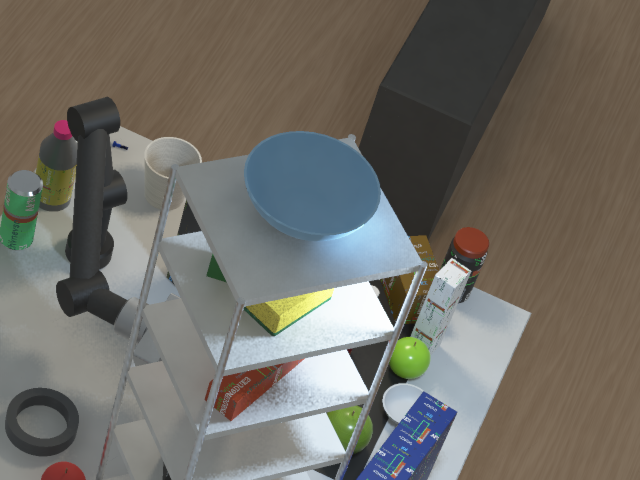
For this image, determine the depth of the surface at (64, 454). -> Around 2.97m
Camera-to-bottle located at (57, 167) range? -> Around 3.19m
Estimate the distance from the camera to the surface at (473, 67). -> Around 4.03m
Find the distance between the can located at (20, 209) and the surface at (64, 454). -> Around 0.39m
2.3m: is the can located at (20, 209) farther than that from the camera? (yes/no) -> Yes
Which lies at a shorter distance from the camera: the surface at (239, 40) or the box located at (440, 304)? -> The box located at (440, 304)
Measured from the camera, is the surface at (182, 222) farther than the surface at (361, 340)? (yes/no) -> Yes
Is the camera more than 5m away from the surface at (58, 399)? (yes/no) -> No
